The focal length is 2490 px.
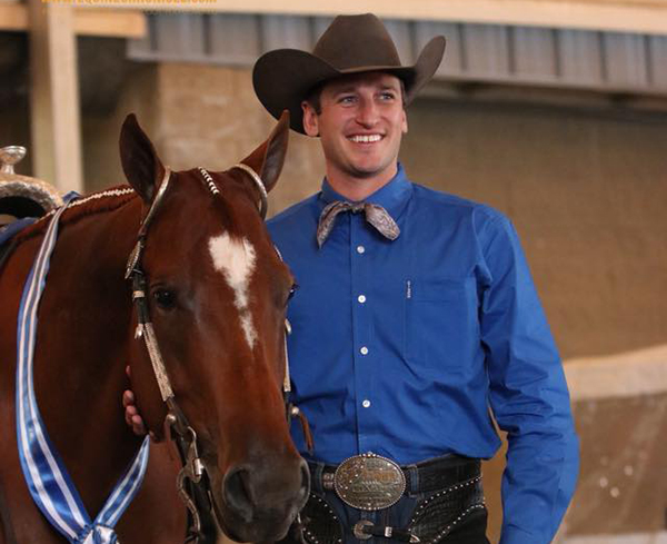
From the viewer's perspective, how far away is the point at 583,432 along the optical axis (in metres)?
11.6

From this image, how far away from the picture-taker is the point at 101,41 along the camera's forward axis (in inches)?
498

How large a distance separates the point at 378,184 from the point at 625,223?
43.6 feet

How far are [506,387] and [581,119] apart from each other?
44.6 feet

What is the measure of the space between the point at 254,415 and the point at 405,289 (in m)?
1.03

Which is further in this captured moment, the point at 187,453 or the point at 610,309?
the point at 610,309

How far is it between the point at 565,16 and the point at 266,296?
34.6 feet

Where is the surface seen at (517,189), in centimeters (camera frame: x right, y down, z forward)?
(132, -59, 1786)

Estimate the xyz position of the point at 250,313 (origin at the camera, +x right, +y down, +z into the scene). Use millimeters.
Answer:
(-135, 67, 4055)

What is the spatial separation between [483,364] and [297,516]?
75 cm

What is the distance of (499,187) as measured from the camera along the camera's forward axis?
17.7m

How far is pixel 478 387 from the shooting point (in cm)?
488

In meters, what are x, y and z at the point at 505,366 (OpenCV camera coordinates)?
(0.33, 0.18, 4.72)

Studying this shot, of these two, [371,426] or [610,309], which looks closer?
[371,426]

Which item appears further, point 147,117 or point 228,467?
point 147,117

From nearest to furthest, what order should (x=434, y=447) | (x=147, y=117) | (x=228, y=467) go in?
1. (x=228, y=467)
2. (x=434, y=447)
3. (x=147, y=117)

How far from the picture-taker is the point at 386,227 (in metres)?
4.93

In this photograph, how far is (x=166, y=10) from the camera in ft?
40.9

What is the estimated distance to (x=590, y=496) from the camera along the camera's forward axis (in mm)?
11641

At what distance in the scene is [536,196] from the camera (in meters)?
18.0

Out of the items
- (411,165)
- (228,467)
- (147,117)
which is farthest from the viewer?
(411,165)

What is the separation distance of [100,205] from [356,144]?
20.9 inches

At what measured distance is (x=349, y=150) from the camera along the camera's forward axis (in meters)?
5.05
